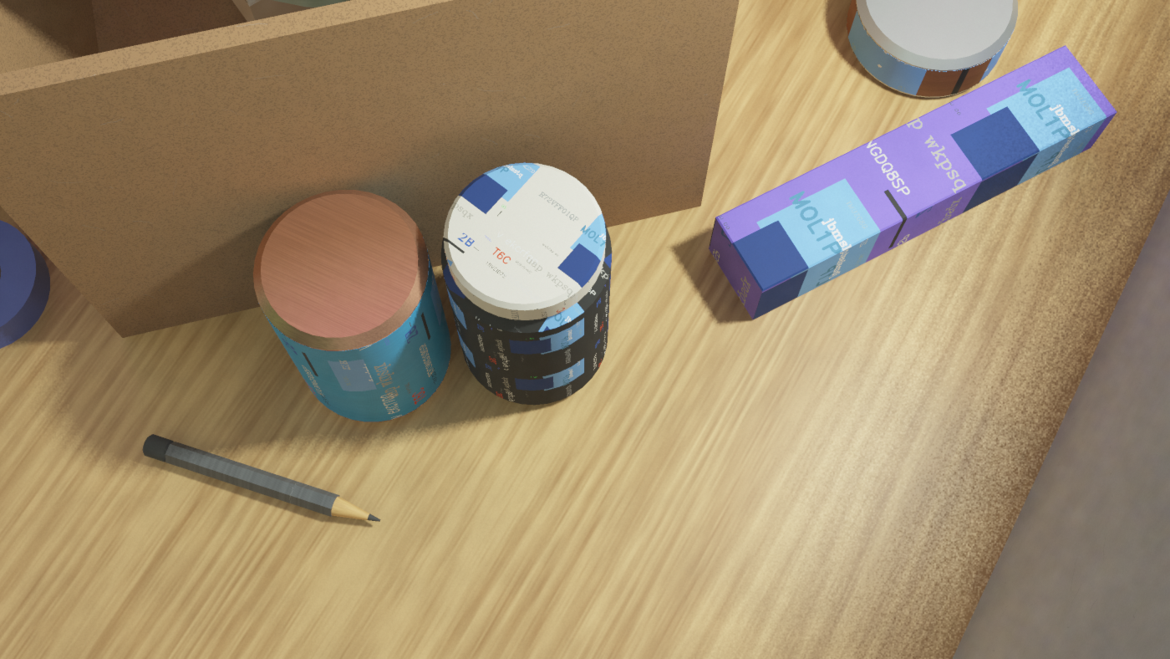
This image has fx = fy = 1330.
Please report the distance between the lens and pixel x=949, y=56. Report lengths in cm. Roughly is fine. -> Roughly 68 cm.
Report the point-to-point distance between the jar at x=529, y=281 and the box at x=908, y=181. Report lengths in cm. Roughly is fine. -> Looks like 22 cm.
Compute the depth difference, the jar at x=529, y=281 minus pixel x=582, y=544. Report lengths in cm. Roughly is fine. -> Roughly -9 cm.
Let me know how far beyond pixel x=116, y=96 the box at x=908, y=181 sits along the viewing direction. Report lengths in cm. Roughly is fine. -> I'd say 17 cm.
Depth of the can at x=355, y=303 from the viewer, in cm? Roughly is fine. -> Somewhere near 55 cm.
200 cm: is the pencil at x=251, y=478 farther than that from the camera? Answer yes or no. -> no
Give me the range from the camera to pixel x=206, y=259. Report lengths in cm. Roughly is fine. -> Roughly 61 cm.
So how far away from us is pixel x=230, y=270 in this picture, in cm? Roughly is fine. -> Roughly 62 cm from the viewpoint.
